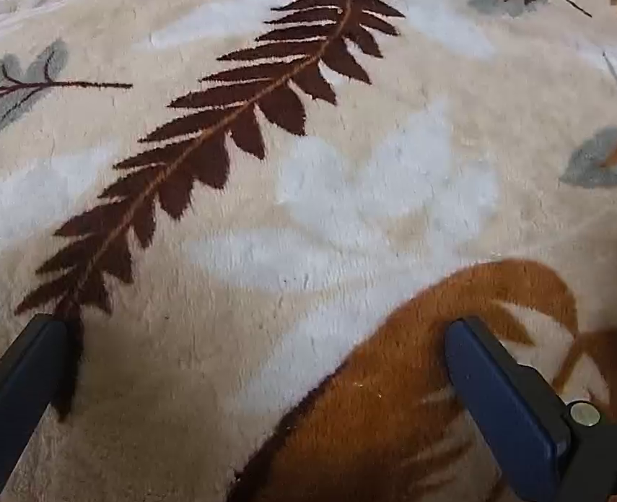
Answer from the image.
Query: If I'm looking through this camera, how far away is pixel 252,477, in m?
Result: 0.091m
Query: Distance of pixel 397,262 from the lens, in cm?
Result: 12.6cm
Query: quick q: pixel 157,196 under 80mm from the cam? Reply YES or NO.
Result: NO
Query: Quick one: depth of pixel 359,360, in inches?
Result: 4.3in
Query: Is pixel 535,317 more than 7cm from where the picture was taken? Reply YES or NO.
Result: YES
